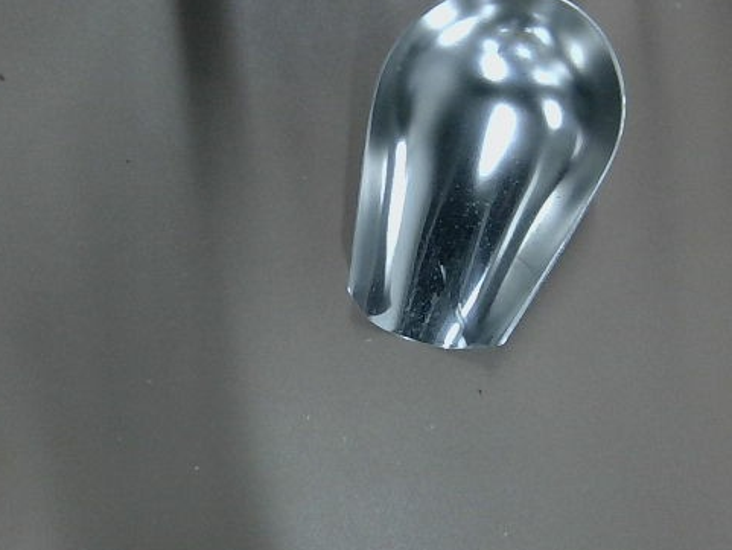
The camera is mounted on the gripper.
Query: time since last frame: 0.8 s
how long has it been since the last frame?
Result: 0.8 s
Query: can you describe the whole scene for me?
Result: a shiny, curved metal piece that looks like a scoop sits against a plain grey-brown surface, with its rounded end at the top edge of the photo. bright reflections run along its inside, and the surface has a few tiny specks and some soft dark shadowy bands.
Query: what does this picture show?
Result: it shows a shiny, scoop-shaped piece of metal over a plain grey-brown surface.
Query: Does the metal scoop at pixel (x=486, y=174) lie beyond 13 cm of the camera? Answer yes or no.
Result: Yes.
Query: the depth at the spot at pixel (x=189, y=25) in centimetres?
Result: 30.7
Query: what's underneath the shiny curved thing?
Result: a plain grey-brown surface is under it.
Query: Could you estimate how far the spot at pixel (x=591, y=131) is from the camera in centimetres?
Result: 28.2
